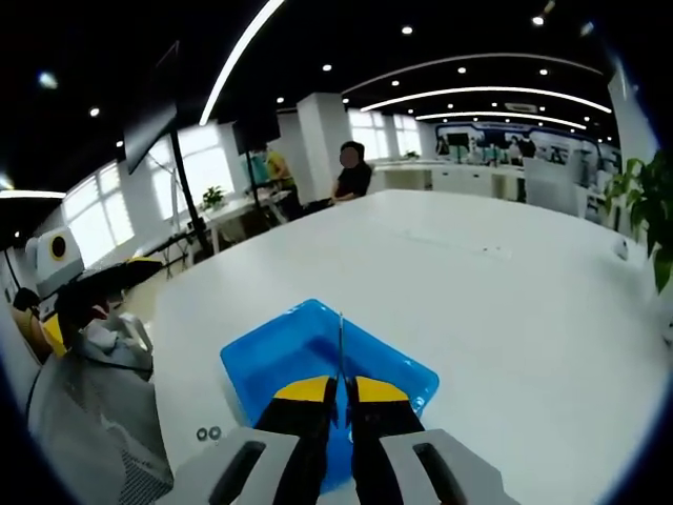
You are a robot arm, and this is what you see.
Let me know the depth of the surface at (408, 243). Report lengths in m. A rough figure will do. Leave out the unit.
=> 0.5
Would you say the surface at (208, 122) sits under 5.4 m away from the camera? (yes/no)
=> Yes
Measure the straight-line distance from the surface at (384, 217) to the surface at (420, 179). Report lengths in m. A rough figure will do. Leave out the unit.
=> 3.2
